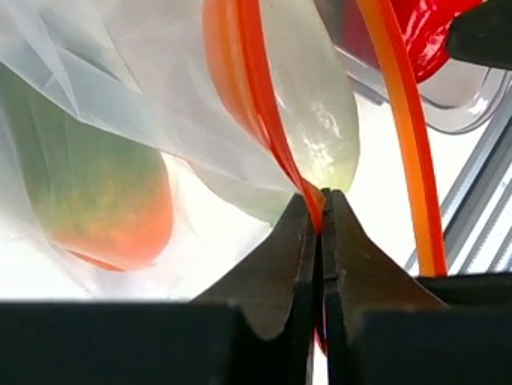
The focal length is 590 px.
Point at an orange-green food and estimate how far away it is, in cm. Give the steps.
Position in the image: (89, 188)
Opposite edges: (42, 227), (96, 129)
Size in the image = √((96 - 42)² + (227 - 129)²) = 112 px
Real size ≈ 5.7 cm
Depth = focal length · real size / size in the image = 590 · 5.7 / 112 = 30.0 cm
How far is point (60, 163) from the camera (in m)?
0.30
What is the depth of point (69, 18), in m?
0.29
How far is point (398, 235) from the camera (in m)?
0.44
